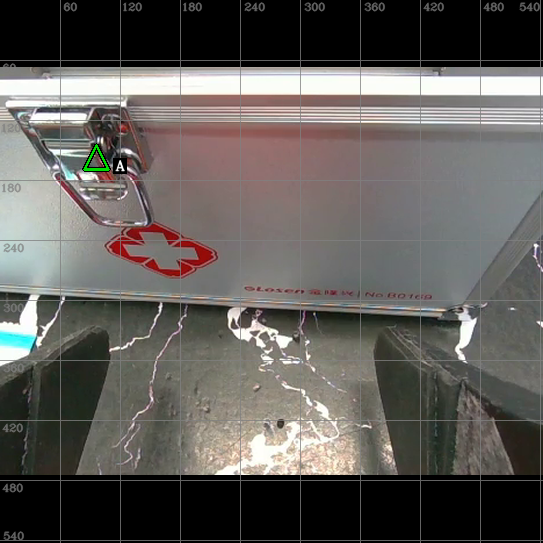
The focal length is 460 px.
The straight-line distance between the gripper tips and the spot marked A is 70 millimeters.
